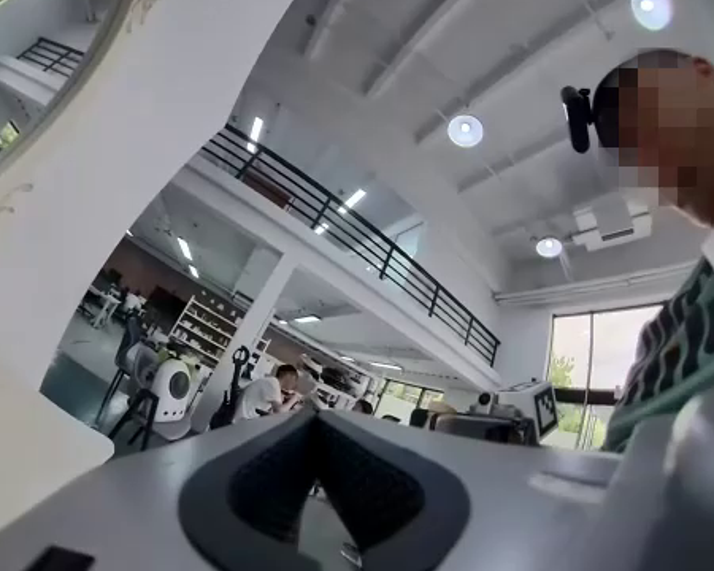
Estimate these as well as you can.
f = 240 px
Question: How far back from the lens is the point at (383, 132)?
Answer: 168.8 inches

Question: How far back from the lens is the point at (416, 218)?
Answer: 207.2 inches

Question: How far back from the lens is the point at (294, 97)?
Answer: 147.8 inches

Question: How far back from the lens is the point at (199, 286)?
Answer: 202.7 inches

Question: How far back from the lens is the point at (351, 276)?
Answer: 133.8 inches

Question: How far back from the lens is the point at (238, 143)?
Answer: 123.7 inches

